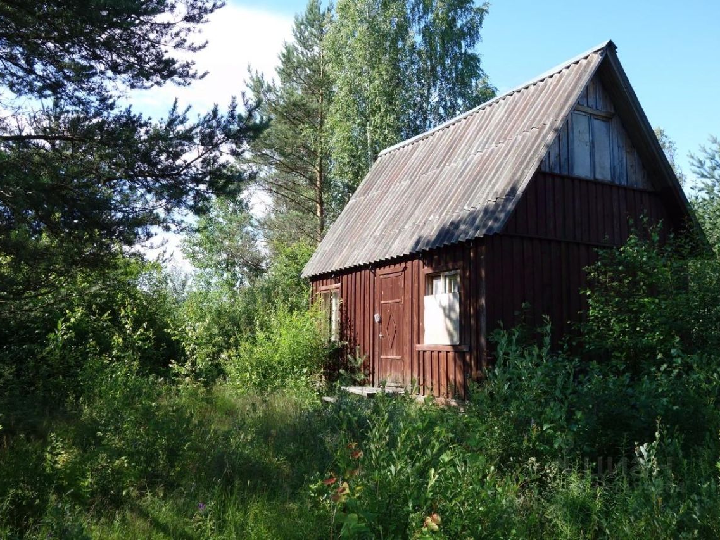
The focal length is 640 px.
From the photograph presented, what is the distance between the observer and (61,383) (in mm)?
9965

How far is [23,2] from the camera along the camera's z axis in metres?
6.88

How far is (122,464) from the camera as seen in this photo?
5811 mm

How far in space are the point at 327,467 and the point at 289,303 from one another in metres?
11.6

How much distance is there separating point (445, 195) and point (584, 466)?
687 cm

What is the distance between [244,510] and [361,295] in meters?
8.40

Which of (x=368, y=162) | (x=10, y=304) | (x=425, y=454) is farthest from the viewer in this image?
(x=368, y=162)

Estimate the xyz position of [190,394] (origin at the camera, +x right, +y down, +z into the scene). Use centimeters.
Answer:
(-276, 202, 1038)

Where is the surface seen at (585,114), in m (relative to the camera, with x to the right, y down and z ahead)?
(4.04, -2.79, 11.43)

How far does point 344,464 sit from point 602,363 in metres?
7.47

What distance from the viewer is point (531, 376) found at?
20.7 ft

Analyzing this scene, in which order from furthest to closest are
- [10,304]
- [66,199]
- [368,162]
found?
[368,162] > [10,304] > [66,199]

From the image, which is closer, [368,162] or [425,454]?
[425,454]

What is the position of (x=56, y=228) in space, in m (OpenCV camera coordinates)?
(-3.44, -0.47, 7.23)

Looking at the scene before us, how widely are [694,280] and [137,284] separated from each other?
11581 millimetres

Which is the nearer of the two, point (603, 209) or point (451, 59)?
point (603, 209)

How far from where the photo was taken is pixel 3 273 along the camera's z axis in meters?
7.20

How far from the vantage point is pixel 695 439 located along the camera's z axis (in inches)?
240

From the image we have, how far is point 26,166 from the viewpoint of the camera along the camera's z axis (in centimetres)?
715

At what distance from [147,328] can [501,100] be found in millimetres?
9295

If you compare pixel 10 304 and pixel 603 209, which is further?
pixel 603 209

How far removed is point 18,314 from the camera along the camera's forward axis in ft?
30.8

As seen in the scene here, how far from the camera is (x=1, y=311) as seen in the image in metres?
8.32
